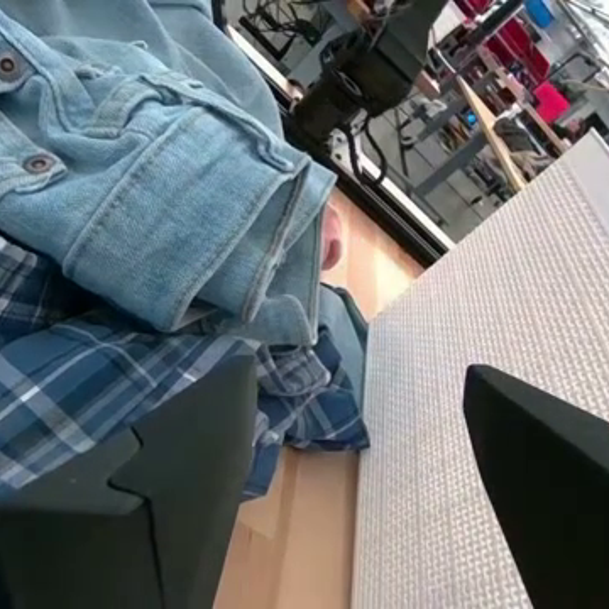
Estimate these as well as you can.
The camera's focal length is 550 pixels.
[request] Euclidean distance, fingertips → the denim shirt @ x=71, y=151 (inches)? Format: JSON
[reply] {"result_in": 4.8}
